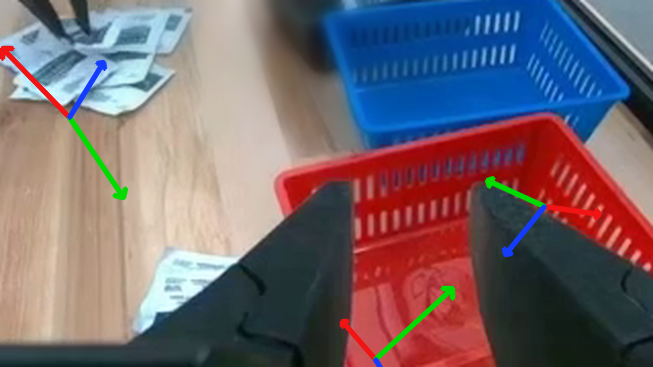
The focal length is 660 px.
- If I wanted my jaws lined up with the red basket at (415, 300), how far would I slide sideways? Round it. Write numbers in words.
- right: two centimetres
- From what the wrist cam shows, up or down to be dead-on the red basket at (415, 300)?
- down
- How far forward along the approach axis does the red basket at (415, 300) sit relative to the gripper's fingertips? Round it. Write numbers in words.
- seventeen centimetres
